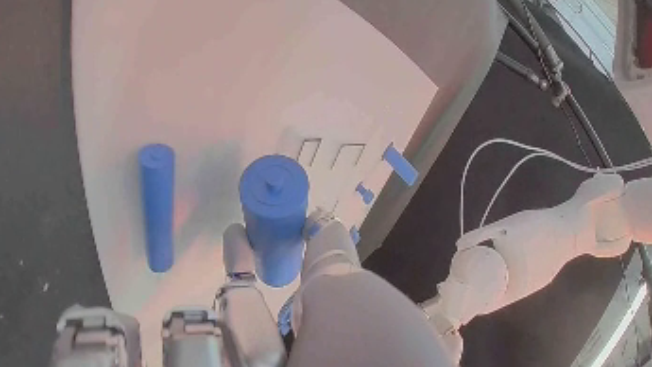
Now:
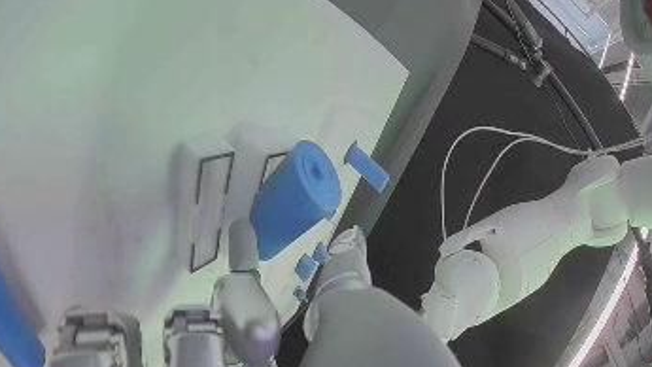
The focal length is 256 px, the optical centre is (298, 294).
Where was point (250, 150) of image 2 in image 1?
[331, 139]
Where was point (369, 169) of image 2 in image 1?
[401, 165]
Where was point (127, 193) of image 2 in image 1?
[256, 152]
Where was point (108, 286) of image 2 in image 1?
[224, 217]
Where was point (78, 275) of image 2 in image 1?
[211, 201]
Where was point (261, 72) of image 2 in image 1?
[343, 87]
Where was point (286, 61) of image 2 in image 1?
[357, 80]
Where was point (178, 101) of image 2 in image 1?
[297, 98]
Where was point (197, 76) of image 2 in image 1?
[310, 85]
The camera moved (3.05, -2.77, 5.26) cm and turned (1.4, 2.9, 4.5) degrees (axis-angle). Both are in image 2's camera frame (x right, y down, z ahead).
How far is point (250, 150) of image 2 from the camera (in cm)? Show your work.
Same point in image 1: (331, 139)
Lens distortion: too large to triangulate
Estimated depth ≈ 11.2 cm
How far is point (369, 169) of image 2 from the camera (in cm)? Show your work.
Same point in image 1: (401, 165)
Lens distortion: too large to triangulate
Estimated depth ≈ 21.8 cm
